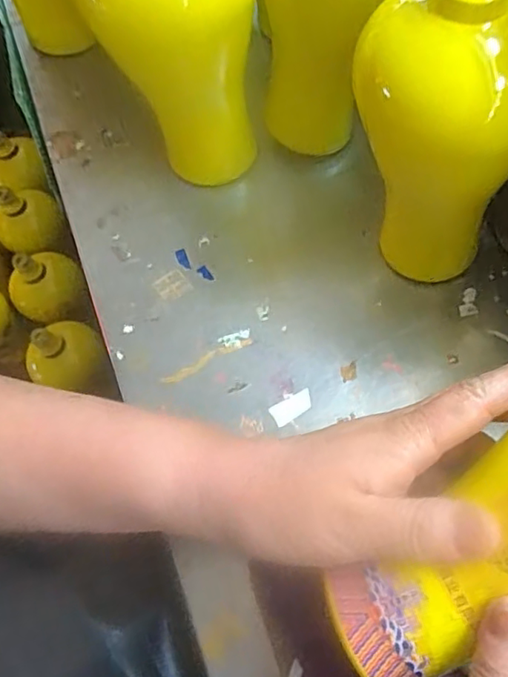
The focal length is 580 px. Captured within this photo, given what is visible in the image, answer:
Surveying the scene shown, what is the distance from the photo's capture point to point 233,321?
423 millimetres

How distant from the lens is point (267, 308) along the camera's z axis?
1.389 ft

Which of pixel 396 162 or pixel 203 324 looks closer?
pixel 396 162

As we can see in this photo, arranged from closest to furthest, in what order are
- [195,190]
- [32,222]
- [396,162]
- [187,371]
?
[396,162], [187,371], [195,190], [32,222]

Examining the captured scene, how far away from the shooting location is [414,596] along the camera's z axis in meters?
0.204

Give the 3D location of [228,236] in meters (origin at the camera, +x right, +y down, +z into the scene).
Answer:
(-0.016, -0.076, 0.464)

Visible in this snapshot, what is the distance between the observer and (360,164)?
474 mm

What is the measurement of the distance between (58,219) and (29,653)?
33.41 inches

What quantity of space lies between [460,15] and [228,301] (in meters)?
0.232

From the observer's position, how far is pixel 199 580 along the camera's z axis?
0.338 metres

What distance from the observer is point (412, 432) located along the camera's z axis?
22.0cm

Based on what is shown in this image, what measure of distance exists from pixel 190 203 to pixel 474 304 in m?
0.235

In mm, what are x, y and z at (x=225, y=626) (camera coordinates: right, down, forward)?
(-16, 167, 326)

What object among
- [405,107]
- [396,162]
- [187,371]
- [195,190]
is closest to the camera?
[405,107]

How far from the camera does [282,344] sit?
407mm

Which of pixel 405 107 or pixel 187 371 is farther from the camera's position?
pixel 187 371

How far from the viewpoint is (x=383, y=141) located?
33.6 centimetres

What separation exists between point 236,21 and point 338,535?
323mm

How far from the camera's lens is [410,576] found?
0.207 m

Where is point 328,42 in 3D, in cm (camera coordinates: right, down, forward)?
(5.6, -20.6, 42.8)

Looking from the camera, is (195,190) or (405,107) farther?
(195,190)

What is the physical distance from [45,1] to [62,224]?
49.2cm

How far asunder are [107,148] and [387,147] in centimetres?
27.5
